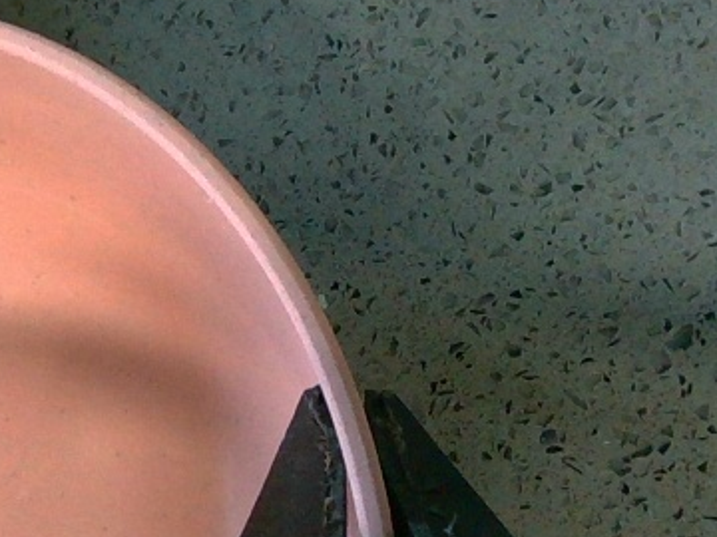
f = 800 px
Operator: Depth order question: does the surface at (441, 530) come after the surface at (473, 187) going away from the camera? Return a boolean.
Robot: False
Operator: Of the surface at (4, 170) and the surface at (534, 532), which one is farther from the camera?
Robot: surface at (534, 532)
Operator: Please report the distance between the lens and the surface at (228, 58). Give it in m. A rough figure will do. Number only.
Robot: 0.16
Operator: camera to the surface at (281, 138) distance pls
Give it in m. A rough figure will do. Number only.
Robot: 0.15
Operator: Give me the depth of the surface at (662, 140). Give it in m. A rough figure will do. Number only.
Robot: 0.15
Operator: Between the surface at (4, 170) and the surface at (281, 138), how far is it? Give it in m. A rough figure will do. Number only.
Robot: 0.06
